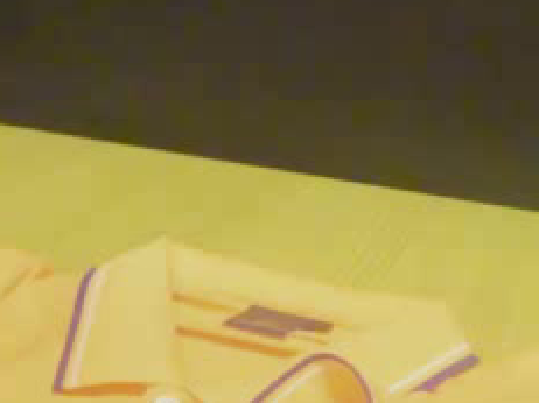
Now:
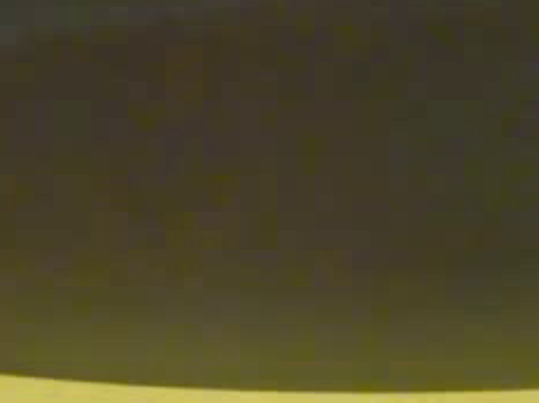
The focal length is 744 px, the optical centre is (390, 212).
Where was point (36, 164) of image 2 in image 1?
[384, 21]
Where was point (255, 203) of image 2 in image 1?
[533, 70]
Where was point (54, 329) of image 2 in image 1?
[353, 142]
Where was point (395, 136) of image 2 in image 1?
out of view
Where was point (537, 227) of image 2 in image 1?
out of view
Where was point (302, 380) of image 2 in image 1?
[526, 202]
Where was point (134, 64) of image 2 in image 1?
out of view
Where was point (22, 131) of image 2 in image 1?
out of view
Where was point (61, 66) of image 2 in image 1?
out of view
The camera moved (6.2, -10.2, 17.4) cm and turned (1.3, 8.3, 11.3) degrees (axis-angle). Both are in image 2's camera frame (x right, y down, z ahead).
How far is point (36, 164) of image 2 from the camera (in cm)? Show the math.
In image 1: (384, 21)
Lens distortion: too large to triangulate
Depth by eye ≈ 32.1 cm
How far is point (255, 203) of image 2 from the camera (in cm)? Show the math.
In image 1: (533, 70)
Lens distortion: too large to triangulate
Depth by eye ≈ 32.0 cm
